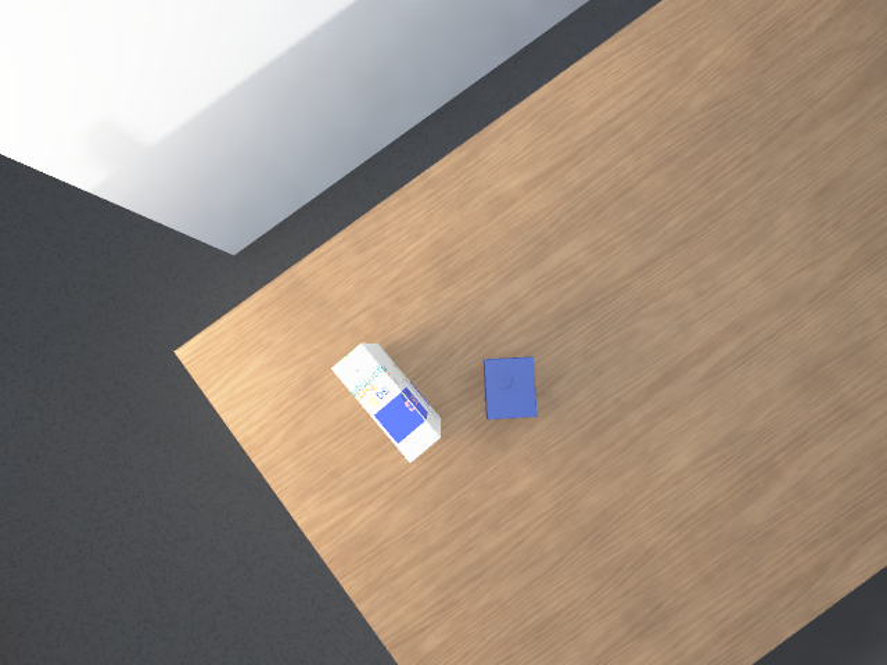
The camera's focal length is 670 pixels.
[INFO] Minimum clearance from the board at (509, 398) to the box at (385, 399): 0.050 m
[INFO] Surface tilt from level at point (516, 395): 1 deg
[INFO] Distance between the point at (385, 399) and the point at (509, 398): 0.184 m
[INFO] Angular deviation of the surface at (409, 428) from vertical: 90 deg
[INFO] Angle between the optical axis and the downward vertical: 1 deg
